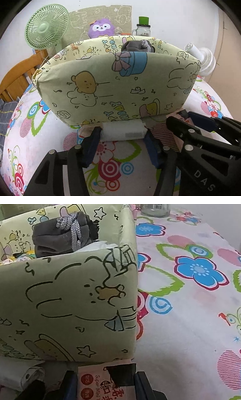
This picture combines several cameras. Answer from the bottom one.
How far does the camera sit from point column 30, row 245?
1. 35 in 2. 4 in 3. 8 in 4. 17 in
-> 3
What is the depth value of point column 22, row 254?
1. 1 in 2. 7 in 3. 15 in 4. 3 in
-> 2
Depth of point column 32, row 210 from the viewer?
1. 11 in 2. 36 in 3. 20 in
-> 3
Order point column 76, row 289 and point column 143, row 377 by distance to the camera: which is closest?
1. point column 143, row 377 2. point column 76, row 289
-> 2
